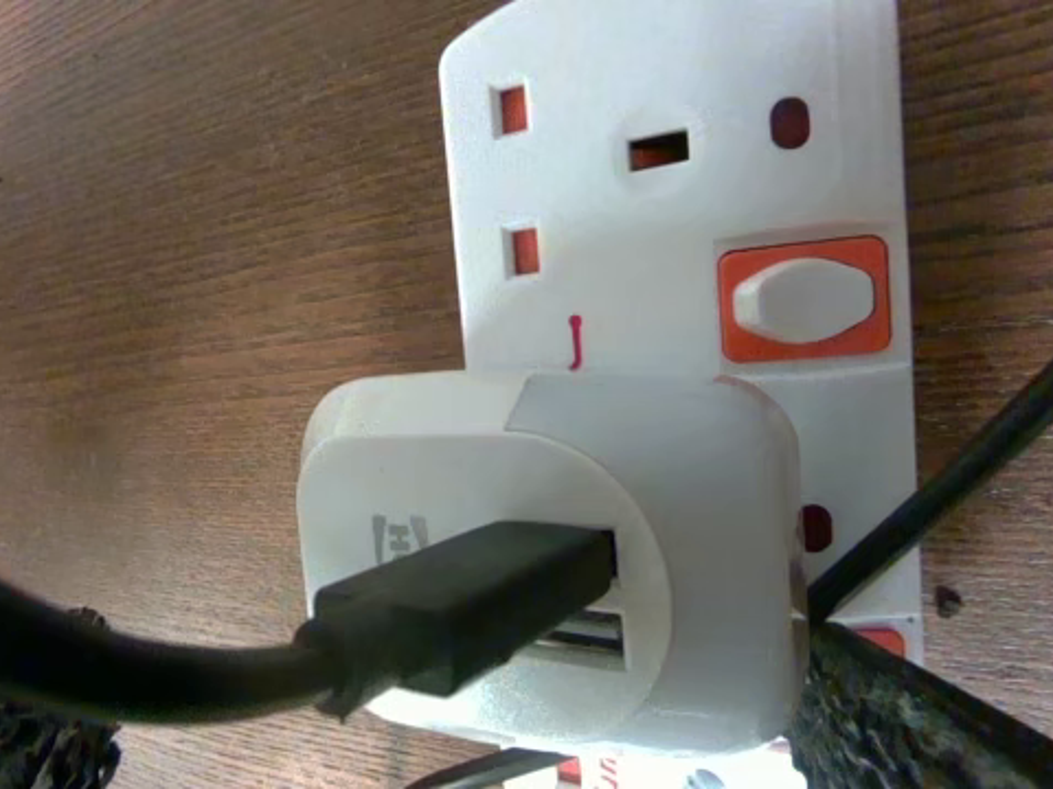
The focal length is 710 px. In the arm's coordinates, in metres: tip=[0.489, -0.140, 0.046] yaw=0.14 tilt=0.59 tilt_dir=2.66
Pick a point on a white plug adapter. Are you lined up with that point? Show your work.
White plug adapter: pixel (654, 459)
Spot straight below the gripper: (459, 653)
Offset right in the image: about 0.025 m
Offset up in the image: about 0.029 m
Image right, in the arm's axes = (cos(yaw), sin(yaw)) = (cos(0.14), sin(0.14)) = (0.990, 0.140)
Image up, in the arm's axes = (-sin(yaw), cos(yaw)) = (-0.140, 0.990)
Move = offset right * image right + offset up * image up = 0.025 * (0.990, 0.140) + 0.029 * (-0.140, 0.990) = (0.021, 0.032) m
New position = tip + move = (0.489, -0.140) + (0.021, 0.032) = (0.510, -0.108) m
Length of the move = sqrt(0.021^2 + 0.032^2) = 0.038 m
Lined up (within 0.02 m)? 0.038 >= 0.02, so no
